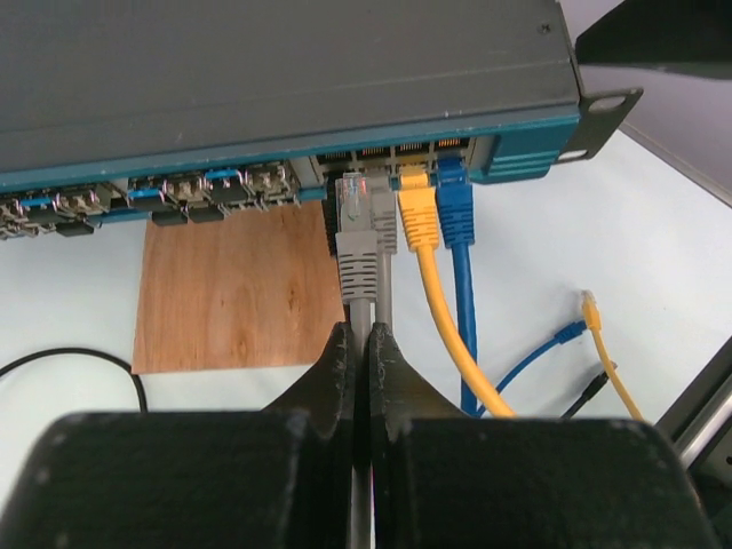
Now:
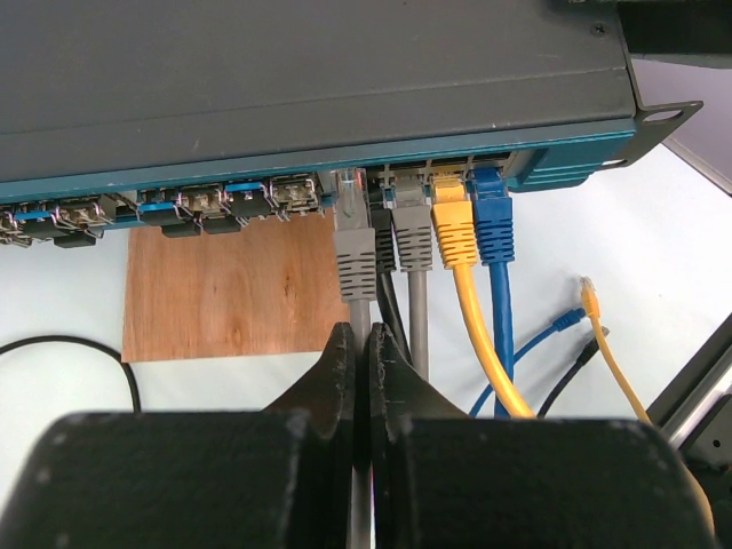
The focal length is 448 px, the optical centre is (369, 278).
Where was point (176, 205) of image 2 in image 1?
[162, 192]
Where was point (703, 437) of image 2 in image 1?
[716, 453]
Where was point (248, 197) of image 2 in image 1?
[226, 184]
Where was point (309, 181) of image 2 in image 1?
[280, 168]
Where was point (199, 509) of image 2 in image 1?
on the gripper
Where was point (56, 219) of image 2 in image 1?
[57, 205]
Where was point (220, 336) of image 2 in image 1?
[226, 348]
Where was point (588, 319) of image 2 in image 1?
[589, 331]
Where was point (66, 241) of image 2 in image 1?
[67, 229]
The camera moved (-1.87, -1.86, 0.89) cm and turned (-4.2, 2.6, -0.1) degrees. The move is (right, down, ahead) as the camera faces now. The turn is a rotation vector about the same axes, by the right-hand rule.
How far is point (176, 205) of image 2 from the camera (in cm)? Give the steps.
Match in image 1: (162, 192)
Lens distortion: small
Without the rotation = (162, 192) rotated by (4.2, -2.6, 0.1) degrees = (133, 155)
Shift in y = 155 - 205 = -50 px
Pixels from centre = 155 - 278 = -123 px
Depth = (focal length * move down - pixels from centre * move ahead) / shift = (448 * (-1.86) - (-123) * 0.89) / (-50) = (-833.28 - (-109.47)) / (-50) = -723.81 / (-50) = 14.5 cm
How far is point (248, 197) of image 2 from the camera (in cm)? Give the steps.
Match in image 1: (226, 184)
Lens distortion: small
Without the rotation = (226, 184) rotated by (4.2, -2.6, 0.1) degrees = (201, 147)
Shift in y = 147 - 197 = -50 px
Pixels from centre = 147 - 278 = -131 px
Depth = (focal length * move down - pixels from centre * move ahead) / shift = (448 * (-1.86) - (-131) * 0.89) / (-50) = (-833.28 - (-116.59)) / (-50) = -716.69 / (-50) = 14.3 cm
